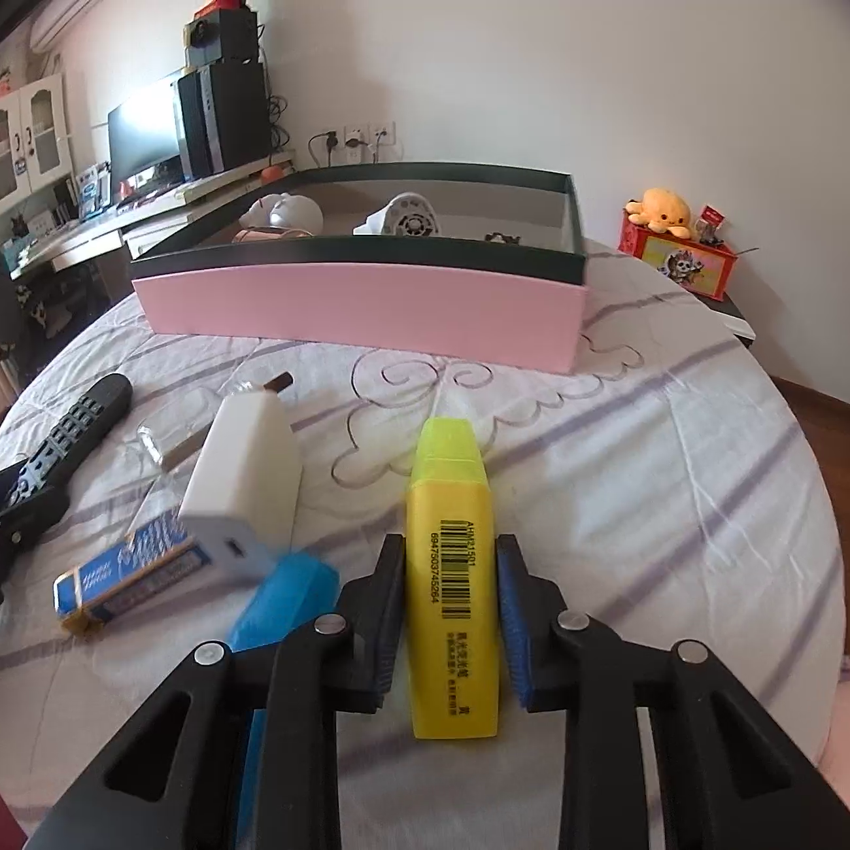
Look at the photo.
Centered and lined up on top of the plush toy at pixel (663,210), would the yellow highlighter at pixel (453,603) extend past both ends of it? No
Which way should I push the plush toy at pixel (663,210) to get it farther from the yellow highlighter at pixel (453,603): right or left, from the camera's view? Right
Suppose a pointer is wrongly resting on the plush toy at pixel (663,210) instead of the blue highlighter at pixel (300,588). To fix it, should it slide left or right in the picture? Left
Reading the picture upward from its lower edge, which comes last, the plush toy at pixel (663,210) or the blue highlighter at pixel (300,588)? The plush toy
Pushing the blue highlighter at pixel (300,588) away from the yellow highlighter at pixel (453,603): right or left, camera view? Left
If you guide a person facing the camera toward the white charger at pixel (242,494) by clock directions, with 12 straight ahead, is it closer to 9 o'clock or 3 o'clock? 3 o'clock
